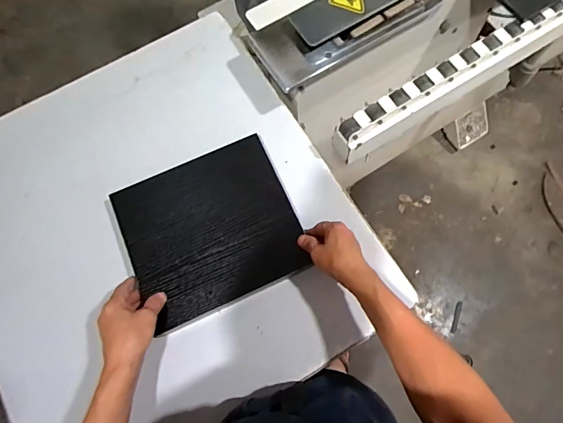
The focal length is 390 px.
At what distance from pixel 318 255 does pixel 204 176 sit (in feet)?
0.817

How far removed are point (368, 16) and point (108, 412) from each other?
0.709 metres

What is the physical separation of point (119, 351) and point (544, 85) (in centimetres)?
201.7

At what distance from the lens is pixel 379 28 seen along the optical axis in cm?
71.0

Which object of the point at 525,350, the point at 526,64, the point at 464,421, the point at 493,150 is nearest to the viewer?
the point at 464,421

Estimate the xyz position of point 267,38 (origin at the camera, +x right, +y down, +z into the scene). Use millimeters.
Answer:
(-25, -307, 699)

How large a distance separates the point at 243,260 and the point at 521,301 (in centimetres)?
127.4

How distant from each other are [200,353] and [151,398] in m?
0.096

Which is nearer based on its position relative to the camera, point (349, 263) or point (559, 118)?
point (349, 263)

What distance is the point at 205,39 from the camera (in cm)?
81.5

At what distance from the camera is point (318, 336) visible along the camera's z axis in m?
0.626

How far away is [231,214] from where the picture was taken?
25.76 inches

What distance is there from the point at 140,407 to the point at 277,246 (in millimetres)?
317

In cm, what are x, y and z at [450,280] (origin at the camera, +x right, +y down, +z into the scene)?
(66.2, 26.8, 150.4)

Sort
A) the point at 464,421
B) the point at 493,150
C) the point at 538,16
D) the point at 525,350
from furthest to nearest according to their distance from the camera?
the point at 493,150, the point at 525,350, the point at 538,16, the point at 464,421

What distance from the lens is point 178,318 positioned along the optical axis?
2.008 feet

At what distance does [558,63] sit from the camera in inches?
68.11

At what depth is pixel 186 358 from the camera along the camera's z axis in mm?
615

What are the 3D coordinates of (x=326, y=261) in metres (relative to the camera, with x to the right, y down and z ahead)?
(0.064, 0.070, 0.549)

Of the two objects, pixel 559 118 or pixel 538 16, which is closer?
pixel 538 16

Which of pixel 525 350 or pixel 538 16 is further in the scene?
pixel 525 350

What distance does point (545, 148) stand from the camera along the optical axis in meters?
1.603

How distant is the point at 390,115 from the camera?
2.102ft
